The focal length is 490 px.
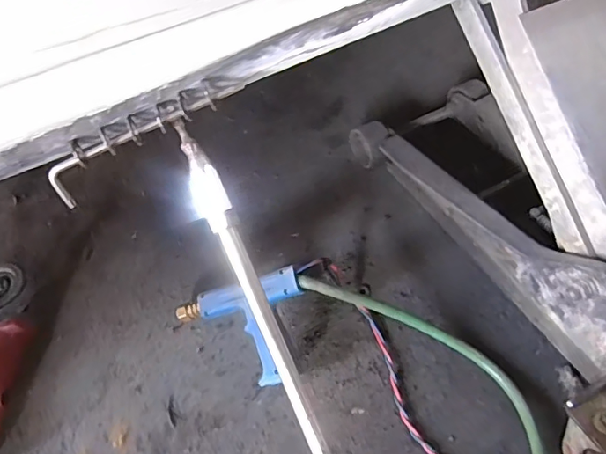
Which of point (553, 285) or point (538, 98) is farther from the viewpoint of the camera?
point (553, 285)

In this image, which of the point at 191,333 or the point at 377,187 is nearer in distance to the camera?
the point at 191,333

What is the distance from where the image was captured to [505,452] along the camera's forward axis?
0.633m

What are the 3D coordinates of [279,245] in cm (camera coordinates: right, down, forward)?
(-4.1, 3.3, 87.1)

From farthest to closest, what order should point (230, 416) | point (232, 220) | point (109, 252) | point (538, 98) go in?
point (109, 252) → point (230, 416) → point (538, 98) → point (232, 220)

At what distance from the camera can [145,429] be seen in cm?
67.4

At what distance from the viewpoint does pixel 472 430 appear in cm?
65.4

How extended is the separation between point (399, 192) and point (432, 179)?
0.123 m

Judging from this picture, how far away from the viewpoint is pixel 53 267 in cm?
84.0

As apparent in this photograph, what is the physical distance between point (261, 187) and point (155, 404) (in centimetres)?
43.5

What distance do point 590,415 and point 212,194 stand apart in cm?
49.1

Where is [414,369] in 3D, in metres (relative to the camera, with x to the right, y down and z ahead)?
(0.160, 0.204, 0.711)

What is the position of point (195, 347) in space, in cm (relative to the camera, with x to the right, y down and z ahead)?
(-16.3, 18.1, 74.4)

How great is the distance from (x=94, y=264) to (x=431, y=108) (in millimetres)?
713

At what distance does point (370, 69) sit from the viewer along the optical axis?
1.147 metres

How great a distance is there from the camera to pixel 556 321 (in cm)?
70.8

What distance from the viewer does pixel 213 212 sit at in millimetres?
401

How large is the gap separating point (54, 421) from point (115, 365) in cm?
10.6

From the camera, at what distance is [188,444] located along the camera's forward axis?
661 millimetres

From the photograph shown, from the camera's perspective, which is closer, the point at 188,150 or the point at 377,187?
the point at 188,150

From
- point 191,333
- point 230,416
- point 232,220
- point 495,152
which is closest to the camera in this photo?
point 232,220

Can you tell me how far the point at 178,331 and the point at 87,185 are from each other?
40.4cm

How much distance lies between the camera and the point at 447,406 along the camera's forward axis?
679 mm
